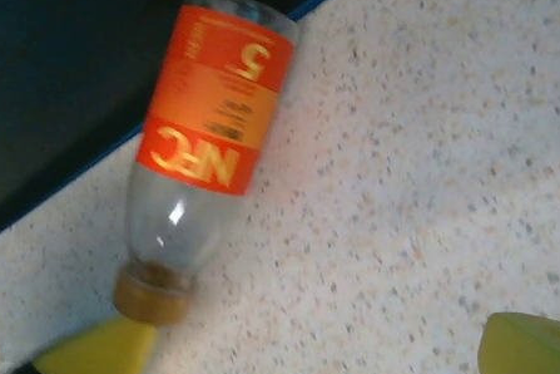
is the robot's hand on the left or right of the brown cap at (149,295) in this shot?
Right.

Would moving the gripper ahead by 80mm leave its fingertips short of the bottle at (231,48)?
Yes.

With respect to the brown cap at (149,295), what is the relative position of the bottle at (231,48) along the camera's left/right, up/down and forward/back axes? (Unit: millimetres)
Right by 40mm, up by 114mm and back by 26mm.

